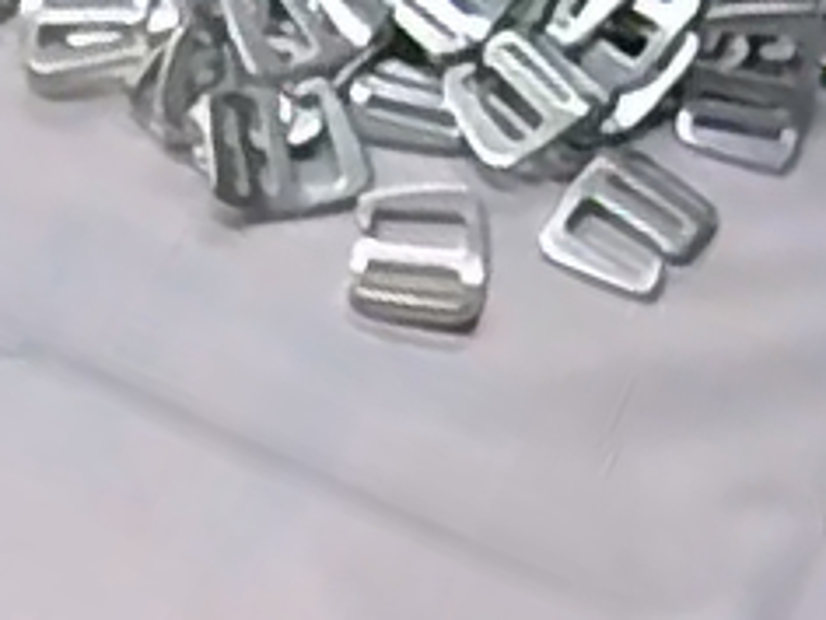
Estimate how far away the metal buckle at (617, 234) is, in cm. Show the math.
Endpoints: (566, 185), (689, 264)
Actual span ≈ 4.0 cm
Apparent span = sqrt((689 - 566)^2 + (264 - 185)^2) = 146 px
Focal length ≈ 1990 px
Depth = focal length * actual span / apparent span = 1990 * 4.0 / 146 = 54.5 cm
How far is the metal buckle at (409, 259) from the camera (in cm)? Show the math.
Endpoints: (417, 183), (417, 333)
Actual span ≈ 4.0 cm
Apparent span = 333 - 183 = 150 px
Depth = focal length * actual span / apparent span = 1990 * 4.0 / 150 = 53.1 cm
